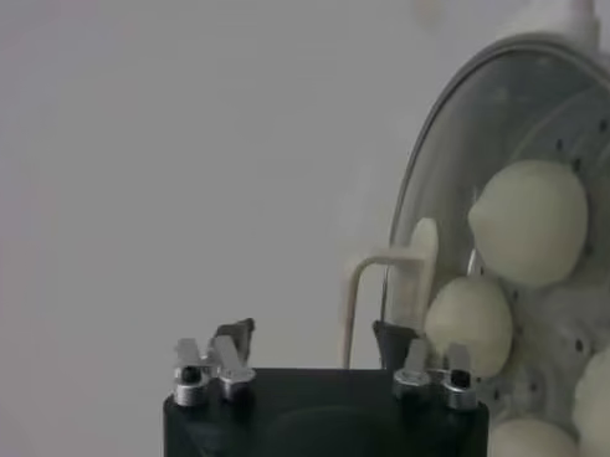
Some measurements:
| the point at (267, 34) z-depth (cm) | 52 |
| distance the point at (113, 322) to the point at (300, 242) (cm) | 26 |
| 3D distance between the point at (201, 39) and the point at (267, 34) (cm) | 8 |
| Euclidean distance the point at (60, 261) to the point at (42, 111) (cm) | 19 |
| depth to the point at (113, 322) (cm) | 52 |
